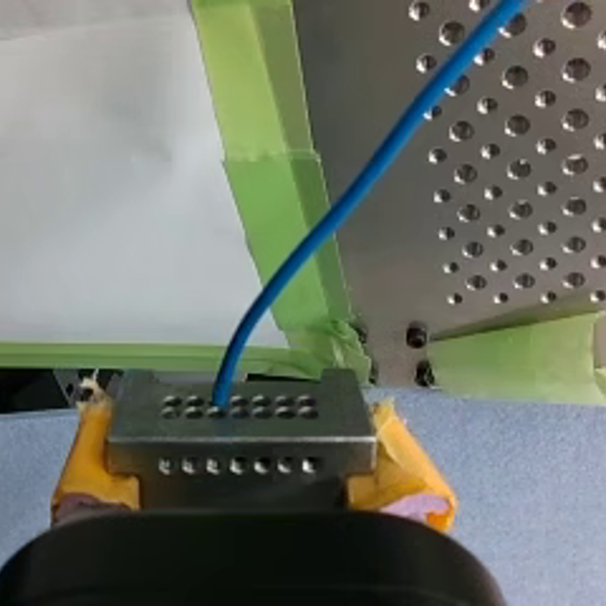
Lengthwise, the green tape at (521, 362) comes in at around seven centimetres.
Looking through the camera, the green tape at (521, 362) is about thirty-seven centimetres away.
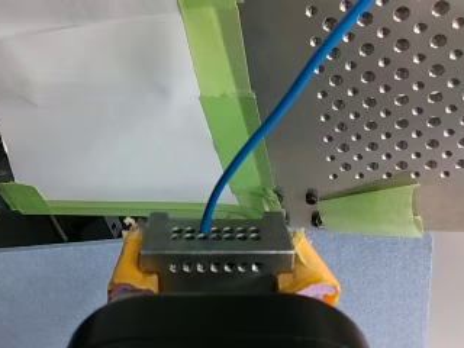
Looking through the camera, the green tape at (373, 213) is about thirty-seven centimetres away.
